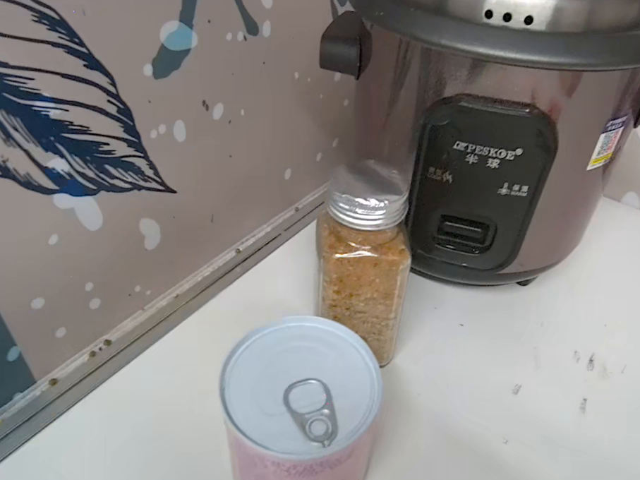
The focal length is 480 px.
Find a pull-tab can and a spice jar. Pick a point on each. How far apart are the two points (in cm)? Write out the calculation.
Pull-tab can: at (302, 388), depth ≈ 21.5 cm
Spice jar: at (363, 238), depth ≈ 24.1 cm
Gap across the image ≈ 7.2 cm
Depth gap = 24.1 − 21.5 = 2.6 cm
Distance = √(gap across the image² + depth gap²) = √(7.2² + 2.6²) = 7.7 cm
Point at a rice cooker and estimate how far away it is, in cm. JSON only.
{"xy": [514, 35], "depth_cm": 22.7}
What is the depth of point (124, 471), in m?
0.246
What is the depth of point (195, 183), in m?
0.381
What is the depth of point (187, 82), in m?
0.338
